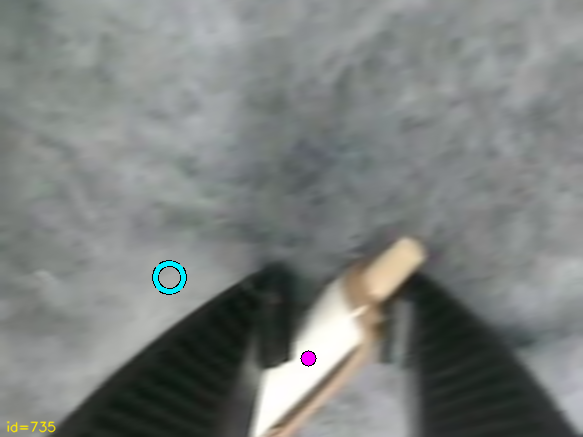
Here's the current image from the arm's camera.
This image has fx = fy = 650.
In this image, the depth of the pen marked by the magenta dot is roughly 116 millimetres.
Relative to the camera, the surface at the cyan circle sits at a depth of 121 millimetres.
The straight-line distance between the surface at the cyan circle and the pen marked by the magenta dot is 29 millimetres.
